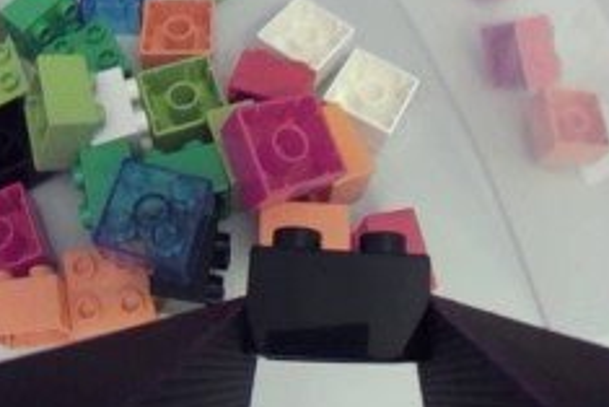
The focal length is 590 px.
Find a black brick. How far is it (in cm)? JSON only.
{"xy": [345, 268], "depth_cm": 9.7}
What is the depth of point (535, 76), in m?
0.20
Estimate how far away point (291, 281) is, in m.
0.10
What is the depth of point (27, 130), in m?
0.21
